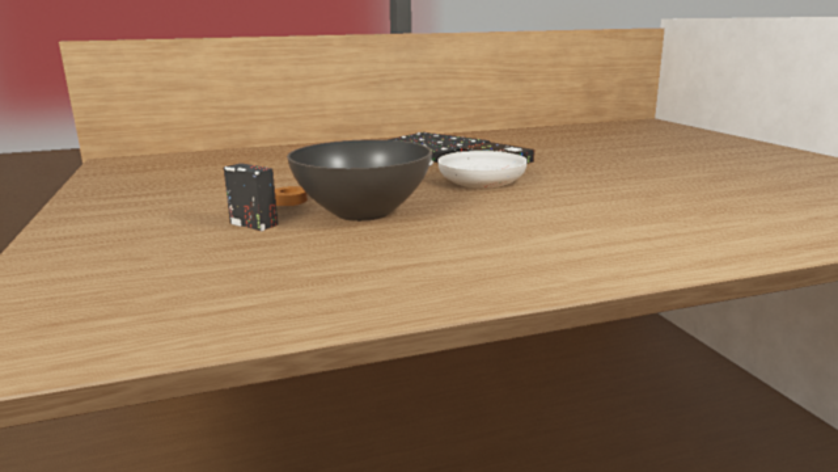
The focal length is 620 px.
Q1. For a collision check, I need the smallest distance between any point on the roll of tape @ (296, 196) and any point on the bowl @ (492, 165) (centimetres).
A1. 25.4

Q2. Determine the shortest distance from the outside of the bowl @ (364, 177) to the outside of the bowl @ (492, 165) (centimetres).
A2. 10.0

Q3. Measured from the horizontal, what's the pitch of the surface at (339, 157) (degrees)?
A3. 67

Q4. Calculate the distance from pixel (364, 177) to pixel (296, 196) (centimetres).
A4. 22.4

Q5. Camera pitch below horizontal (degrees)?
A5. 19

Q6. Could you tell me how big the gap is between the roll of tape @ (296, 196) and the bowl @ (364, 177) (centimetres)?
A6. 4.4

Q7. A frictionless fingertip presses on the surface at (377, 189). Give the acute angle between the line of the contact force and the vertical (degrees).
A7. 62

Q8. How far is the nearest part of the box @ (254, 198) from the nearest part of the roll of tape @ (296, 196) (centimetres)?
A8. 7.8

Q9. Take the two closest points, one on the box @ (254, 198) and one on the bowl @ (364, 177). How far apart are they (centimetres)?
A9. 2.7

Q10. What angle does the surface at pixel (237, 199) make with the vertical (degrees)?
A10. 0

